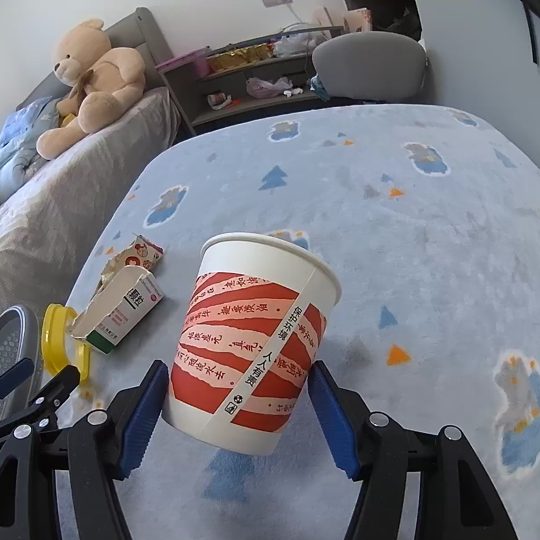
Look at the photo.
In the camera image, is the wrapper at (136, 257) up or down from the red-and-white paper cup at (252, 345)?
Up.
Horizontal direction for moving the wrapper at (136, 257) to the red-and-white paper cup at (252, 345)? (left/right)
Right.
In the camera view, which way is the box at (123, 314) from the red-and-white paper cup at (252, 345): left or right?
Left.
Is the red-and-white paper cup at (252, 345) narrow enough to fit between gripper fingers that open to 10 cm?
Yes.
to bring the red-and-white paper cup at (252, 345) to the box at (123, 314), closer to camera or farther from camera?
Farther.
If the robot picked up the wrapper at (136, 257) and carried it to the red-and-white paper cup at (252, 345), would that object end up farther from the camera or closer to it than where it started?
Closer.
